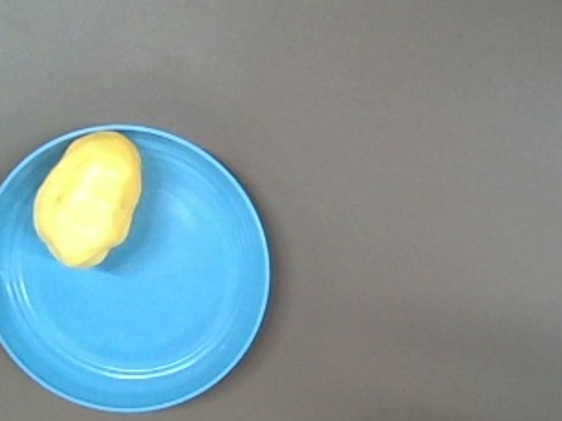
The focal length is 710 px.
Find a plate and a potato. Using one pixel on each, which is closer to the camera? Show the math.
Plate: at (176, 317), depth ≈ 49.5 cm
Potato: at (88, 200), depth ≈ 44.0 cm
Comparison: 44.0 < 49.5
Closer: potato
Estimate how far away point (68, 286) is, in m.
0.492
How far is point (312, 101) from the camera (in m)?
0.487
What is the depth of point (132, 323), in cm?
49.6
